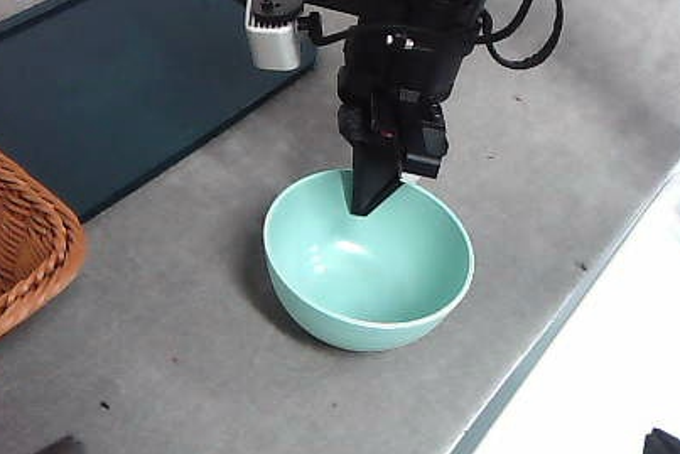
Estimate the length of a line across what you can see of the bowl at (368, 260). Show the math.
Real span ≈ 11.7 cm
Edges: (264, 244), (470, 284)
Span in the image = √((470 − 264)² + (284 − 244)²) = 210 px
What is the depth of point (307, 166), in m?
0.525
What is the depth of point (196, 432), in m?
0.404
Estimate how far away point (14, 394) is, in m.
0.395
